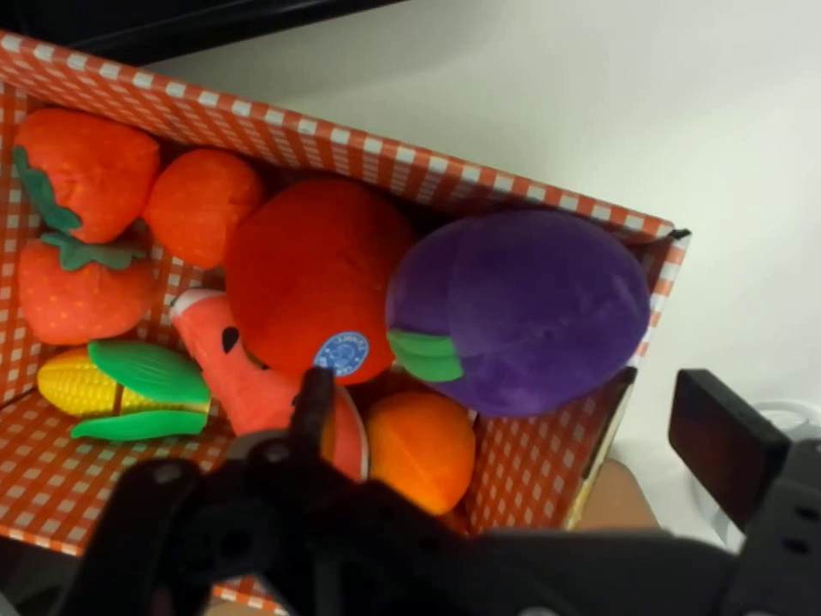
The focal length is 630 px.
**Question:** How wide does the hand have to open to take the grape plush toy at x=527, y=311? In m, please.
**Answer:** 0.081 meters

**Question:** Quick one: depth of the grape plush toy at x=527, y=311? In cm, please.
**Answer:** 17.8 centimeters

